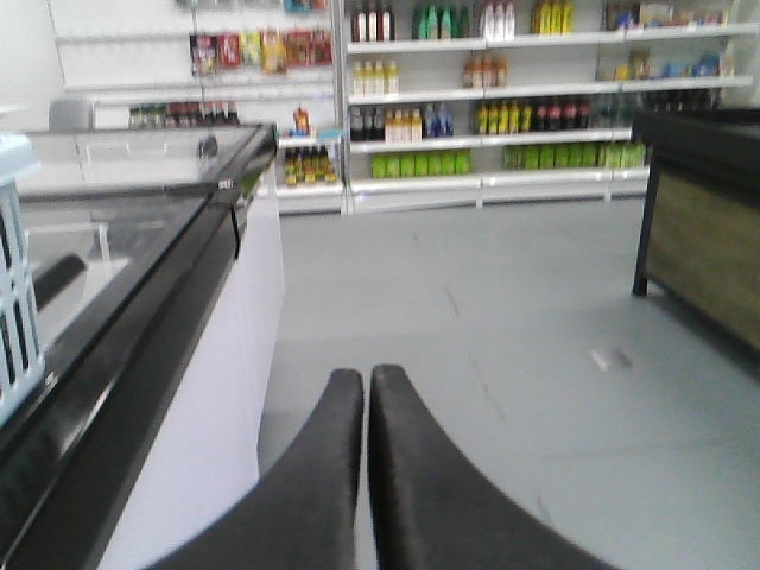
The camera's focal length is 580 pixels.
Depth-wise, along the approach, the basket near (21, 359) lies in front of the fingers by 21 centimetres.
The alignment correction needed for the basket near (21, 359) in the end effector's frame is 20 centimetres to the left and 11 centimetres down.
